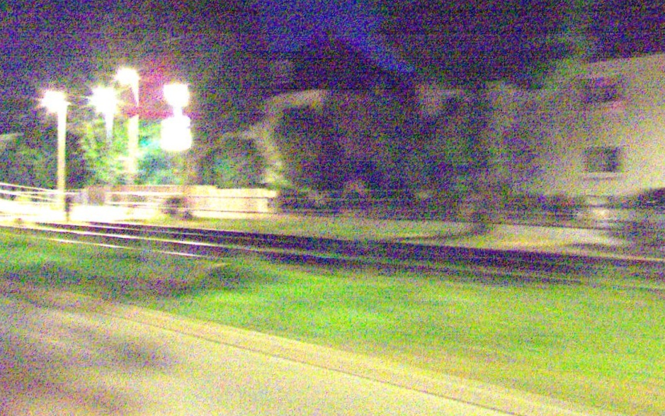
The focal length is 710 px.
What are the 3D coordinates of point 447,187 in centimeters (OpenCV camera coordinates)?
(449, -78, 2725)

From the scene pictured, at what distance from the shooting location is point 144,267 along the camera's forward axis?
10.7 meters

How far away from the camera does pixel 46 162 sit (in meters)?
47.7

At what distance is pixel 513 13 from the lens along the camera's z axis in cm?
1656

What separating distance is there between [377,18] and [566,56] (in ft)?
19.0

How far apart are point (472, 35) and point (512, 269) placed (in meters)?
8.20

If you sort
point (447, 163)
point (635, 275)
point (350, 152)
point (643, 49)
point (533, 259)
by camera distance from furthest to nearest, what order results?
point (350, 152) > point (643, 49) > point (447, 163) > point (533, 259) > point (635, 275)

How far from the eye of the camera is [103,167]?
149ft

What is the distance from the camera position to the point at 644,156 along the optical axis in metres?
27.6

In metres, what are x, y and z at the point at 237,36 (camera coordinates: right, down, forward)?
(-4.69, -8.31, 35.24)

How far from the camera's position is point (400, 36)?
18.6 meters

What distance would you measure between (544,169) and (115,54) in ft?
68.2

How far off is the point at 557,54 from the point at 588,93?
1460cm

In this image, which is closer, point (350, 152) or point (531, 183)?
point (531, 183)

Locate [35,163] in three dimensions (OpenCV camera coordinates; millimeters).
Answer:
(-19233, -2925, 47846)

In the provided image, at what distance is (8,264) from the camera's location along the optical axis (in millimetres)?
11236

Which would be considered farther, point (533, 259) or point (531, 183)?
point (531, 183)

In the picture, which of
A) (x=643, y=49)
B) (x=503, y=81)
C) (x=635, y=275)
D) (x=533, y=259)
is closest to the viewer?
(x=635, y=275)

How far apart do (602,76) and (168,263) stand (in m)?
23.6

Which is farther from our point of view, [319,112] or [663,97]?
[319,112]

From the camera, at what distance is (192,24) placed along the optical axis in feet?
113

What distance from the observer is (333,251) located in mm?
15317

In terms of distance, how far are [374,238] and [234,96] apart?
81.1ft
